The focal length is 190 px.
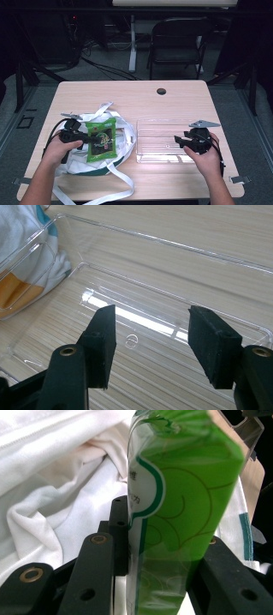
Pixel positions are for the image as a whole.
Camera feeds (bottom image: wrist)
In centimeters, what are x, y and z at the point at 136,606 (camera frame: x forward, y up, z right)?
(8.8, -4.5, 0.0)

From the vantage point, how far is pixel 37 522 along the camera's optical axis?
0.135 metres

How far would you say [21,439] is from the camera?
11.6 centimetres

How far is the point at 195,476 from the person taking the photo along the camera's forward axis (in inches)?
1.98

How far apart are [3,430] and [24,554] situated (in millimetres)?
85

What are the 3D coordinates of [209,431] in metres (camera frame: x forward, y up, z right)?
(0.047, 0.021, 0.019)

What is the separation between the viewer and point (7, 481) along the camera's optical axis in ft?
0.386

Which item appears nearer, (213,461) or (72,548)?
(213,461)

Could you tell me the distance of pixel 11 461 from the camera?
11.6cm

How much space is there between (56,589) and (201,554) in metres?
0.053

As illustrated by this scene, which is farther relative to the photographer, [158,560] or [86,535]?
[86,535]

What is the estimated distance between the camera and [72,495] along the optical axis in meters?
0.170

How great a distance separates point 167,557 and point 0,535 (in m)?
0.134

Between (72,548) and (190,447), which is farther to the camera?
(72,548)

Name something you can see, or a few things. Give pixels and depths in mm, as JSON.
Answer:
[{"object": "packet", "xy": [171, 516], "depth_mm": 58}, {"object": "white fabric", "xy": [26, 495], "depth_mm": 140}]

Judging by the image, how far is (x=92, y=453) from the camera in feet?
0.636

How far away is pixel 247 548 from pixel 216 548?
0.100 metres

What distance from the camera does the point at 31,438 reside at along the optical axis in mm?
121
